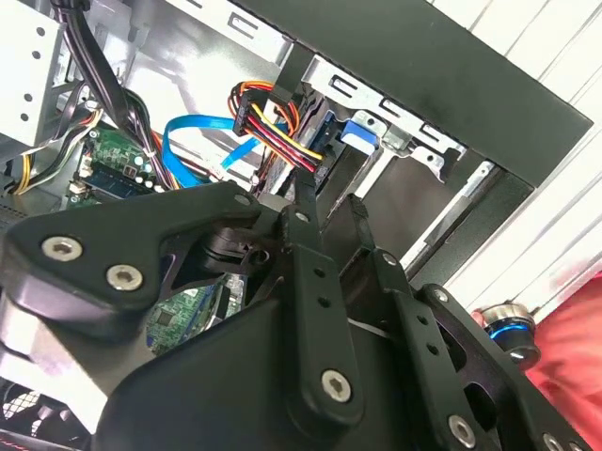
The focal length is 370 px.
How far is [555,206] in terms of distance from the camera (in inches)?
14.89

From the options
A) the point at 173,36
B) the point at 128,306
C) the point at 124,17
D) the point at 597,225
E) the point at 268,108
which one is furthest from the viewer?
the point at 597,225

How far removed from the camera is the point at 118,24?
0.801 feet

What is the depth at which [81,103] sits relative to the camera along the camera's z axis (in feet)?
0.934

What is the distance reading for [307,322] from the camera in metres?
0.075

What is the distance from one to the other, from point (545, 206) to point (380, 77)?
31.7 cm

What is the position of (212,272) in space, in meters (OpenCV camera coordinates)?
(-0.026, 0.015, 0.109)

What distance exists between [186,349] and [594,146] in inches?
16.49

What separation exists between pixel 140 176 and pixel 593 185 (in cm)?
43.7

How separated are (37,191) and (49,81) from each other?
24.2cm

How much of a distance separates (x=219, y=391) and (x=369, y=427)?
1.13 inches

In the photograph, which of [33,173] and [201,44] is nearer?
[201,44]

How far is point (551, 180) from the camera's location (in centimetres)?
36.5

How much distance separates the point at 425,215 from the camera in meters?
0.217

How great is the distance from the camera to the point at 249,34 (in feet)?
0.487

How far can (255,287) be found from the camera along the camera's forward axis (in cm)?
11.6

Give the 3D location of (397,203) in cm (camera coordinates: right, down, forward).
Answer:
(7.4, -1.5, 28.3)

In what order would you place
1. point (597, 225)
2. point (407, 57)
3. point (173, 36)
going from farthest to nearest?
point (597, 225) > point (173, 36) > point (407, 57)

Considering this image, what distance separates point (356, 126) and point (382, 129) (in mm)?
13

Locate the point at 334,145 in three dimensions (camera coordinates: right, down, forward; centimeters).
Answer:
(1.7, -3.9, 18.7)

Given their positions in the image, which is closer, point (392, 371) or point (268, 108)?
point (392, 371)

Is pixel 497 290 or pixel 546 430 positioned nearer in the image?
pixel 546 430

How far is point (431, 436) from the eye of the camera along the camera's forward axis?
65 mm
